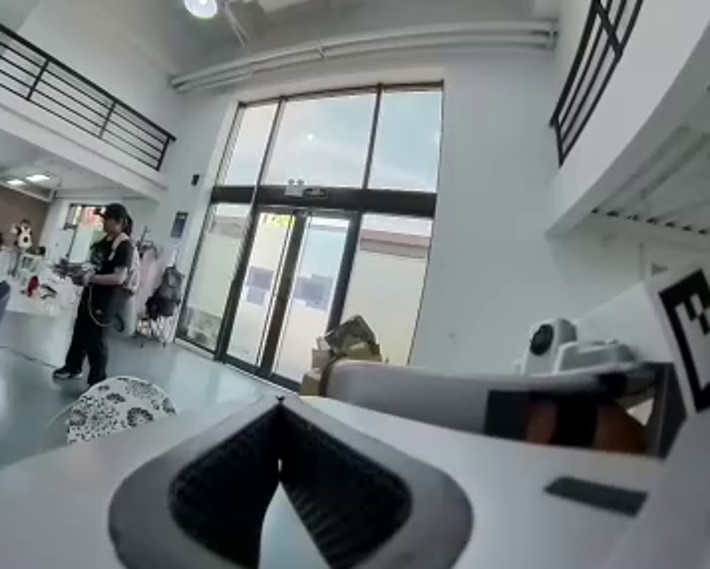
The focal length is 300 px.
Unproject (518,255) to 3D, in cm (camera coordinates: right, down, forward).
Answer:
(156.3, -24.6, 287.3)

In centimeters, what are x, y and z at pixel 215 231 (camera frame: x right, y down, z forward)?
(-203.0, -77.4, 406.7)

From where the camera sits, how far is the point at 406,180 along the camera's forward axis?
350.9 cm

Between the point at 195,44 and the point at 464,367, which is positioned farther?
the point at 195,44

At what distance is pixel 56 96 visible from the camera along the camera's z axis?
7.292 ft

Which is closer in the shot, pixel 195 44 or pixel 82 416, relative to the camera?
pixel 82 416

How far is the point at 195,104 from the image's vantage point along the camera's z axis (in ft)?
13.881

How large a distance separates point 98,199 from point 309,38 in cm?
516.1

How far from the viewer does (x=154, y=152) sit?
12.981 feet

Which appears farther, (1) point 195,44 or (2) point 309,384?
(1) point 195,44

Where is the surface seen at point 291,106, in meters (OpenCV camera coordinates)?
(-0.856, -2.732, 4.086)

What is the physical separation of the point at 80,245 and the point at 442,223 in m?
6.672

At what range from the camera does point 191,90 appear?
412.8cm

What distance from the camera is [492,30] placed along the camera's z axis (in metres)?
2.826

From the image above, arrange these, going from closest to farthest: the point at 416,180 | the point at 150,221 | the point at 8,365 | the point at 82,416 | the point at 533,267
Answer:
1. the point at 82,416
2. the point at 8,365
3. the point at 533,267
4. the point at 416,180
5. the point at 150,221

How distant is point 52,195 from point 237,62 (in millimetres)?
5460

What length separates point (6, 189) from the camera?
3484mm

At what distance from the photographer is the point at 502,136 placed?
302.3cm

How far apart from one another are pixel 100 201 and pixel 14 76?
3250 millimetres

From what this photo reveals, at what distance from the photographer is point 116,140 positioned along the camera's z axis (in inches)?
128.49

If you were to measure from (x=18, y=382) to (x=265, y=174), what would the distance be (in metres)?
3.805

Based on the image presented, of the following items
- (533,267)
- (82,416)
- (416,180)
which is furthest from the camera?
(416,180)

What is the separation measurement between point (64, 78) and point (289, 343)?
4.762 m
